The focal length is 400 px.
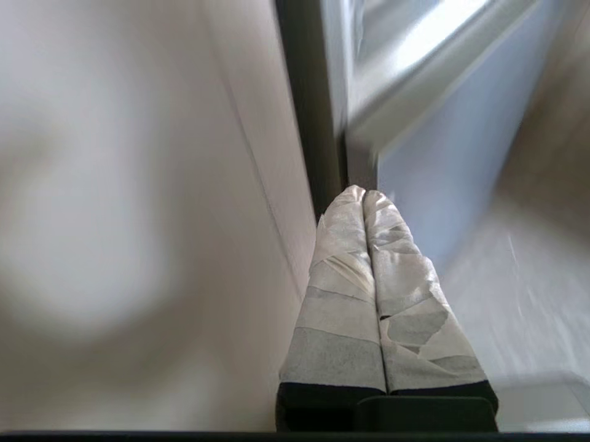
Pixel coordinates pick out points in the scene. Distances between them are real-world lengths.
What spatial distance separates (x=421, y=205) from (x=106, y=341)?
494 mm

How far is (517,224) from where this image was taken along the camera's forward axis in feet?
3.961

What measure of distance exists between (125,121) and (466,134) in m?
0.542

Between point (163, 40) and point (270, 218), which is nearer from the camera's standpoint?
point (163, 40)

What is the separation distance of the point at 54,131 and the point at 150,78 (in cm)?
6.9

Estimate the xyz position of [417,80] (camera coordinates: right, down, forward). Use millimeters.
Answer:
(154, -178, 494)

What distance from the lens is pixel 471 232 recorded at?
121.0 centimetres

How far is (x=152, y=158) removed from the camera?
1.021ft

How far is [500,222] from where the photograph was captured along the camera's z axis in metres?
1.219

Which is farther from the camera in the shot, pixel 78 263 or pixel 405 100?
pixel 405 100

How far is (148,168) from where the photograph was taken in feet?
1.030

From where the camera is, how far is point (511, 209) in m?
1.240

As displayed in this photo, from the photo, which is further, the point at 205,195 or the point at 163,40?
the point at 205,195

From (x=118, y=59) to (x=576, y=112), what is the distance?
1.669m

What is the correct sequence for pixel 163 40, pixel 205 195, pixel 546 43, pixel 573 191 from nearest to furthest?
1. pixel 163 40
2. pixel 205 195
3. pixel 546 43
4. pixel 573 191

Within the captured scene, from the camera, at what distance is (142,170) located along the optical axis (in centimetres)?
31.1

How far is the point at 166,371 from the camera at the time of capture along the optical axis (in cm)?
46.4

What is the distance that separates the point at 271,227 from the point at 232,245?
6.4cm

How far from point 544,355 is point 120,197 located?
43.34 inches

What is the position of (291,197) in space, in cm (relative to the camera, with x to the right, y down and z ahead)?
(-0.4, -2.9, 49.3)

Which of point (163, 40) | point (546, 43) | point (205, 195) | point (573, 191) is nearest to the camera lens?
point (163, 40)

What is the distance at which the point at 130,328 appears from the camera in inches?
15.29

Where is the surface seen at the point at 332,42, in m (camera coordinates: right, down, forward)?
(0.035, -0.168, 0.374)
